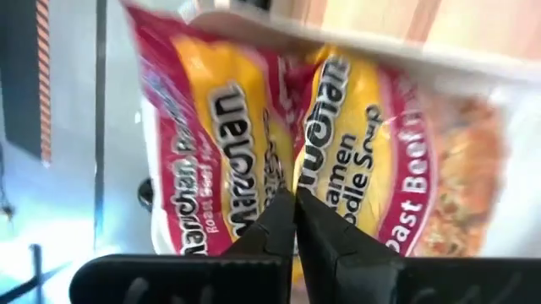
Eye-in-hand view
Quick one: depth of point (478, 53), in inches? It's roughly 5.4 inches from the lens.
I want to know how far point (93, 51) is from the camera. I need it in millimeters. 1415 millimeters or so.
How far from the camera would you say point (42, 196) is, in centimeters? 192.7 centimeters from the camera.
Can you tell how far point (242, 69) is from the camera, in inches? Somewhere near 4.4 inches.
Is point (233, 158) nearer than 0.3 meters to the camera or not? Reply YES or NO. YES
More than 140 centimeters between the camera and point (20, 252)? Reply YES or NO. YES
